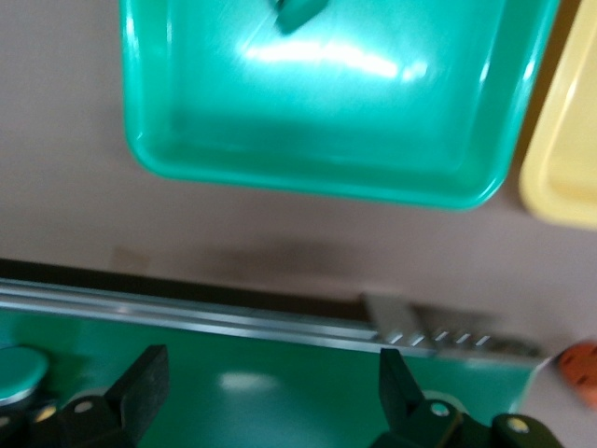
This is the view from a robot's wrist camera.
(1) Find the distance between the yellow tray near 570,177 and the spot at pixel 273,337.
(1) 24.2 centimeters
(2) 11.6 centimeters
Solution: 1
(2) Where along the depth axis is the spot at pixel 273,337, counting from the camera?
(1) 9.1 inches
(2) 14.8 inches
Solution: 1
